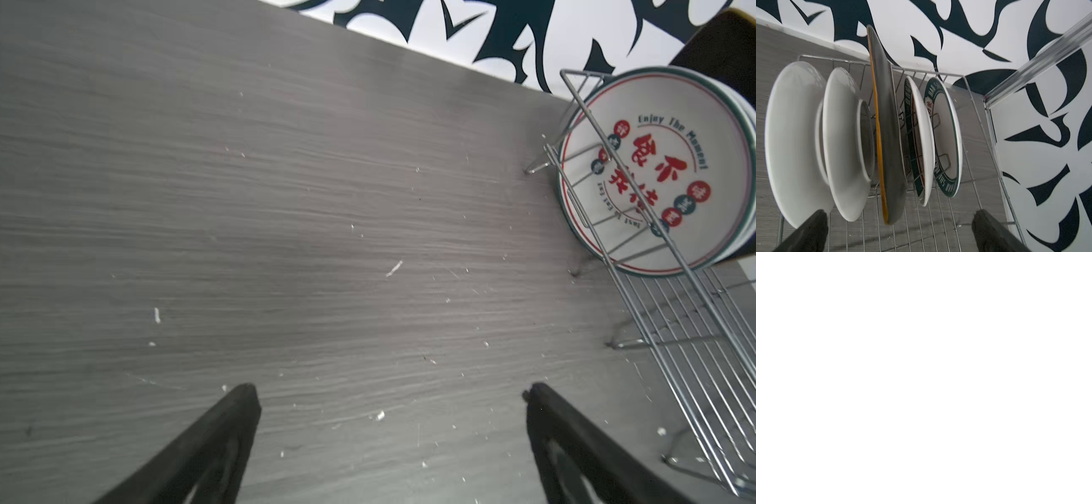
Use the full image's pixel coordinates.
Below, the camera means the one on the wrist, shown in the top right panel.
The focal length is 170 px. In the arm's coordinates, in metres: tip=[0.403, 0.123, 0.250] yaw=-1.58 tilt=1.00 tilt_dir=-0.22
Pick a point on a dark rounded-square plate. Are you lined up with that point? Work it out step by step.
Dark rounded-square plate: pixel (889, 140)
Spot straight below the gripper: (885, 219)
Gap right in the picture ≈ -0.001 m
Gap up in the picture ≈ 0.057 m
Picture right, in the arm's axes = (cos(yaw), sin(yaw)) = (cos(-1.58), sin(-1.58)) = (-0.009, -1.000)
Picture up, in the arm's axes = (-sin(yaw), cos(yaw)) = (1.000, -0.009)
Move = gap right × picture right + gap up × picture up = -0.001 × (-0.009, -1.000) + 0.057 × (1.000, -0.009) = (0.057, 0.000) m
Target = tip + move = (0.403, 0.123) + (0.057, 0.000) = (0.460, 0.123) m
Distance to move = √(0.057² + 0.000²) = 0.057 m
Lined up (within 0.02 m)? 0.057 ≥ 0.02, so no
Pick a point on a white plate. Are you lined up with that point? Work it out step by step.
White plate: pixel (790, 140)
Spot straight below the gripper: (885, 219)
Gap right in the picture ≈ -0.085 m
Gap up in the picture ≈ 0.059 m
Picture right, in the arm's axes = (cos(yaw), sin(yaw)) = (cos(-1.58), sin(-1.58)) = (-0.009, -1.000)
Picture up, in the arm's axes = (-sin(yaw), cos(yaw)) = (1.000, -0.009)
Move = gap right × picture right + gap up × picture up = -0.085 × (-0.009, -1.000) + 0.059 × (1.000, -0.009) = (0.060, 0.084) m
Target = tip + move = (0.403, 0.123) + (0.060, 0.084) = (0.463, 0.207) m
Distance to move = √(0.060² + 0.084²) = 0.103 m
Lined up (within 0.02 m)? 0.103 ≥ 0.02, so no
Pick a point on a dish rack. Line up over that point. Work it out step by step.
Dish rack: pixel (928, 229)
Spot straight below the gripper: (885, 219)
Gap right in the picture ≈ 0.135 m
Gap up in the picture ≈ -0.017 m
Picture right, in the arm's axes = (cos(yaw), sin(yaw)) = (cos(-1.58), sin(-1.58)) = (-0.009, -1.000)
Picture up, in the arm's axes = (-sin(yaw), cos(yaw)) = (1.000, -0.009)
Move = gap right × picture right + gap up × picture up = 0.135 × (-0.009, -1.000) + (-0.017) × (1.000, -0.009) = (-0.018, -0.135) m
Target = tip + move = (0.403, 0.123) + (-0.018, -0.135) = (0.385, -0.012) m
Distance to move = √((-0.018)² + (-0.135)²) = 0.136 m
Lined up already (within 0.02 m)? 0.136 ≥ 0.02, so no
